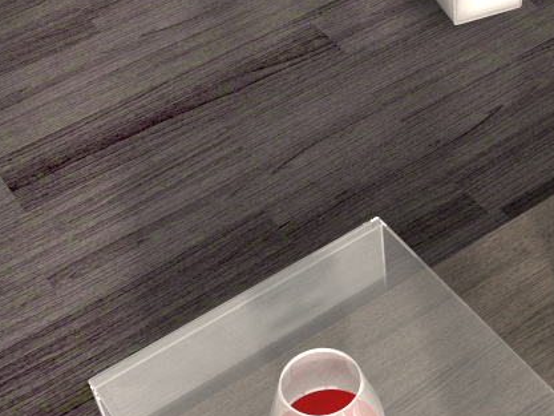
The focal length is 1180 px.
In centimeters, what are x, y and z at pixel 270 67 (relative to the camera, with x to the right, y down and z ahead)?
(-1, -27, 222)

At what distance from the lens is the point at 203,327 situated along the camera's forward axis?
1371 mm

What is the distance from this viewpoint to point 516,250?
1525 mm

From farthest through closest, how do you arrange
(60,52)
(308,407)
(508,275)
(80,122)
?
(60,52) → (80,122) → (508,275) → (308,407)

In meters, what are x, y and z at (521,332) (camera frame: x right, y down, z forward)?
(0.30, 0.15, 1.43)

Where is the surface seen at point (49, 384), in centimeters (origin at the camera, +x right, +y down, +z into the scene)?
(-33, 26, 178)

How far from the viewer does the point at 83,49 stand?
2319 millimetres

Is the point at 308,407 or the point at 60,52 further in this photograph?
the point at 60,52

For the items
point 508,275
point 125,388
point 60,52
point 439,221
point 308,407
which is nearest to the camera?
point 308,407

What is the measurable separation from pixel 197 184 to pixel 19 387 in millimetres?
462

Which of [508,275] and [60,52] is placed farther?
[60,52]

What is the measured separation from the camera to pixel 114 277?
191 centimetres

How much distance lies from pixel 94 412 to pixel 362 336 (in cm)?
56

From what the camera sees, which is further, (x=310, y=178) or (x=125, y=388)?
(x=310, y=178)

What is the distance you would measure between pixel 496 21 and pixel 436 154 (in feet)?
1.26

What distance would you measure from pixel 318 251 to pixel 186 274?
1.66ft

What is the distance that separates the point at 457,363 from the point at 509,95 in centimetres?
91

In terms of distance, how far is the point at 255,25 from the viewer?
2.31 meters

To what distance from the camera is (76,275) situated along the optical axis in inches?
75.5

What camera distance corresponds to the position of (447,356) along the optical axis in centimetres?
130

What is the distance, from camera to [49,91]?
7.36ft

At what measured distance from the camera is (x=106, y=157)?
2.10 m

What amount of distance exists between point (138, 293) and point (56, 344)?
0.49ft
